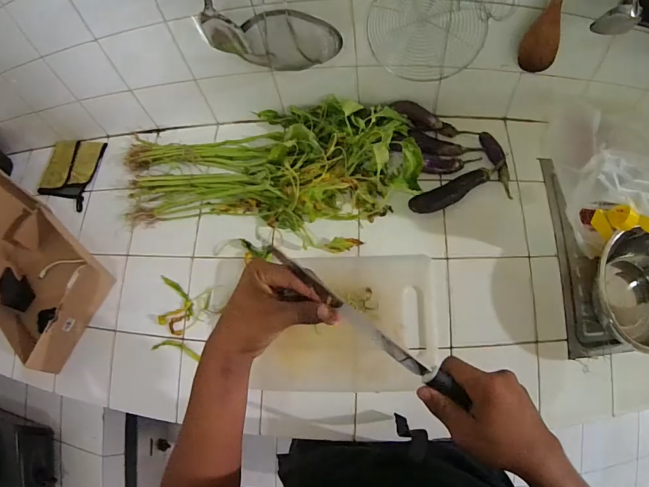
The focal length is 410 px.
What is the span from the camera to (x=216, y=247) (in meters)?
0.735

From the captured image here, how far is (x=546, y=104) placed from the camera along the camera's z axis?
0.694 metres

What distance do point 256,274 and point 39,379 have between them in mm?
692

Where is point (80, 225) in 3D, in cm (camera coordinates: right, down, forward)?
(-55.4, -3.7, 79.5)

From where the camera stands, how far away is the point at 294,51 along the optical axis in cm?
59.2

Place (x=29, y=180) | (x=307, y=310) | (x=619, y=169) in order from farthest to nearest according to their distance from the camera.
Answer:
(x=29, y=180) → (x=619, y=169) → (x=307, y=310)

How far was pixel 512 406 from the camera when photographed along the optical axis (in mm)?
296

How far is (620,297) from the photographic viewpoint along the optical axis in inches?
24.16

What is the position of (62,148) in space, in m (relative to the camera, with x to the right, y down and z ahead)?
(-0.683, -0.240, 0.868)

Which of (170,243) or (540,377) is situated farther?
(170,243)

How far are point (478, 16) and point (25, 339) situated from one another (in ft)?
3.441

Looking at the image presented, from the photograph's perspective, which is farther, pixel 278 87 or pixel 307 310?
pixel 278 87

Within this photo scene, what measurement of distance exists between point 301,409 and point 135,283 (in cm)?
39.8

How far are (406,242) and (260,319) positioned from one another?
39.4 centimetres

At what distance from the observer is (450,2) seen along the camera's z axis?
1.672ft

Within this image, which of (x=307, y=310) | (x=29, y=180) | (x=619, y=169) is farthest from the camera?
(x=29, y=180)

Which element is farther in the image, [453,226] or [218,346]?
[453,226]

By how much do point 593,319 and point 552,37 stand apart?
493 millimetres

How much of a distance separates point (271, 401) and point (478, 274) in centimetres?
40.9

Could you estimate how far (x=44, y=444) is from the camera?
29.45 inches

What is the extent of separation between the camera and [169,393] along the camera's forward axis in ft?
2.107

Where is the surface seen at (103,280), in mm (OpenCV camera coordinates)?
(-439, 76, 715)

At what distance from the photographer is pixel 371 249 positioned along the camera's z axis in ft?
2.284
